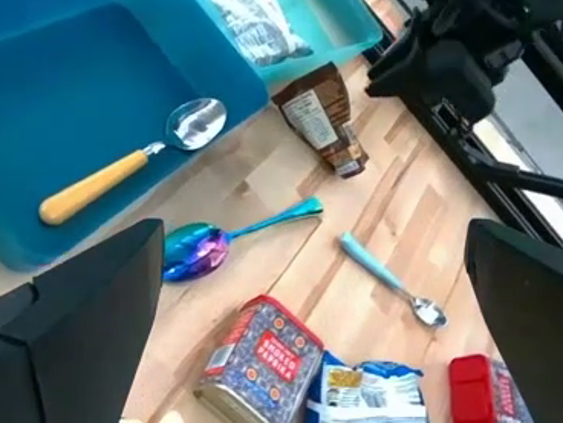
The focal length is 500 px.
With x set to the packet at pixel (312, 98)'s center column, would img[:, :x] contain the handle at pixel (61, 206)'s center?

yes

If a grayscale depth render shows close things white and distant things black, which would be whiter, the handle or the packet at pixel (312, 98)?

the handle

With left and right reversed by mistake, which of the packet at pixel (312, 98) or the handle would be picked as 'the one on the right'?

the handle

